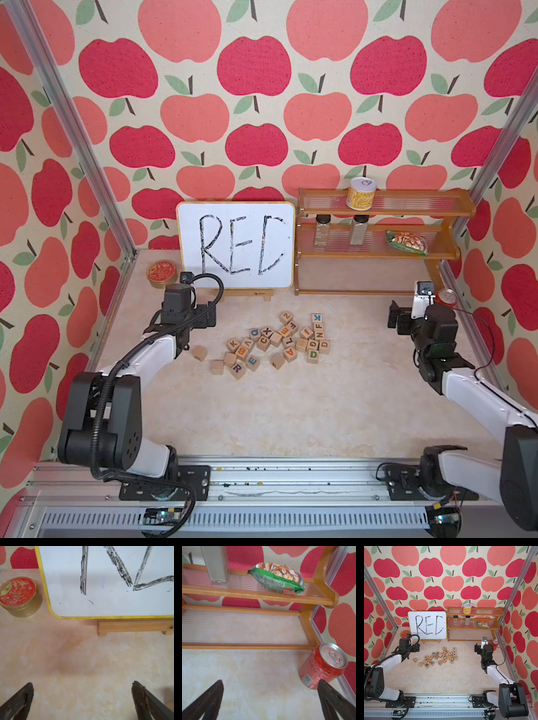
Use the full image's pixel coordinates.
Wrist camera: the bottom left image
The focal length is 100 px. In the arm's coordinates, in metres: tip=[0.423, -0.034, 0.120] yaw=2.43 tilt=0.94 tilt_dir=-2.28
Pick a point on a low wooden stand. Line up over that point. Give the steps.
Low wooden stand: at (149, 626)
Going straight down, the gripper lands at: (81, 685)
Offset right in the image ~ 0.127 m
Offset up in the image ~ 0.091 m
Image right, in the arm's axes = (cos(yaw), sin(yaw)) = (cos(2.43), sin(2.43)) = (-0.757, 0.653)
Image up, in the arm's axes = (-sin(yaw), cos(yaw)) = (-0.653, -0.757)
Move = offset right * image right + offset up * image up = 0.127 * (-0.757, 0.653) + 0.091 * (-0.653, -0.757) = (-0.156, 0.014) m
New position = tip + move = (0.423, -0.034) + (-0.156, 0.014) = (0.267, -0.020) m
Length of the move = sqrt((-0.156)**2 + 0.014**2) = 0.157 m
Lined up already (within 0.02 m)? 0.157 >= 0.02, so no
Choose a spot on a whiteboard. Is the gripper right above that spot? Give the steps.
Whiteboard: at (124, 603)
Going straight down, the gripper lands at: (81, 685)
Offset right in the image ~ 0.078 m
Offset up in the image ~ 0.124 m
Image right, in the arm's axes = (cos(yaw), sin(yaw)) = (cos(2.43), sin(2.43)) = (-0.757, 0.653)
Image up, in the arm's axes = (-sin(yaw), cos(yaw)) = (-0.653, -0.757)
Move = offset right * image right + offset up * image up = 0.078 * (-0.757, 0.653) + 0.124 * (-0.653, -0.757) = (-0.140, -0.043) m
New position = tip + move = (0.423, -0.034) + (-0.140, -0.043) = (0.283, -0.077) m
Length of the move = sqrt((-0.140)**2 + (-0.043)**2) = 0.146 m
Lined up (within 0.02 m)? 0.146 >= 0.02, so no
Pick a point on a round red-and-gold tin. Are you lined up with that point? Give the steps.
Round red-and-gold tin: at (18, 595)
Going straight down, the gripper lands at: (81, 685)
Offset right in the image ~ -0.153 m
Offset up in the image ~ 0.184 m
Image right, in the arm's axes = (cos(yaw), sin(yaw)) = (cos(2.43), sin(2.43)) = (-0.757, 0.653)
Image up, in the arm's axes = (-sin(yaw), cos(yaw)) = (-0.653, -0.757)
Move = offset right * image right + offset up * image up = -0.153 * (-0.757, 0.653) + 0.184 * (-0.653, -0.757) = (-0.004, -0.239) m
New position = tip + move = (0.423, -0.034) + (-0.004, -0.239) = (0.419, -0.273) m
Length of the move = sqrt((-0.004)**2 + (-0.239)**2) = 0.239 m
Lined up (within 0.02 m)? 0.239 >= 0.02, so no
